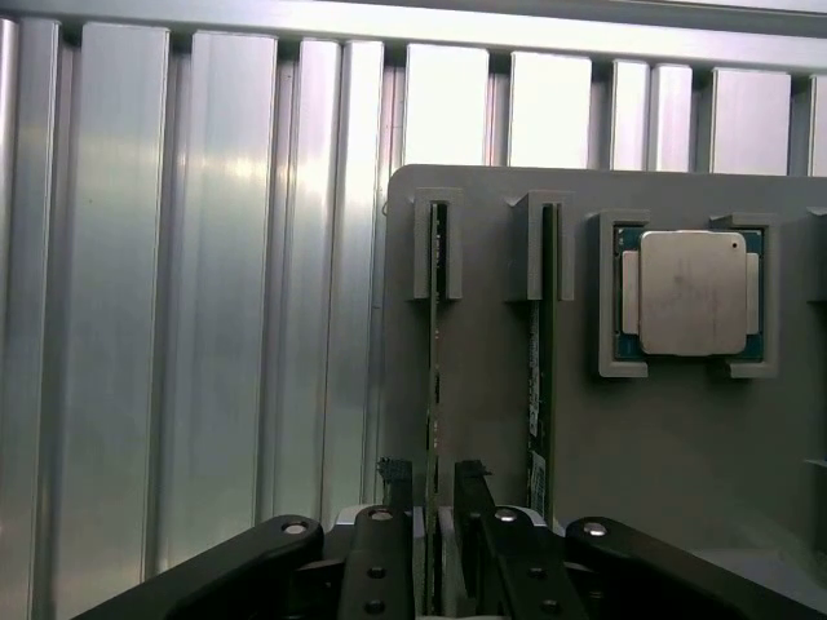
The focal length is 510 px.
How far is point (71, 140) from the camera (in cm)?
18.5
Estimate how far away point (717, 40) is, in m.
0.197
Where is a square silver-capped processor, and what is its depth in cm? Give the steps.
Location: (693, 270)
Opposite edges: (693, 231), (693, 355)
Size in pixels = 355 - 231 = 124 px
True size ≈ 4.3 cm
Depth = focal length * true size / size in pixels = 510 * 4.3 / 124 = 17.7 cm
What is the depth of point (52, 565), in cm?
18.4
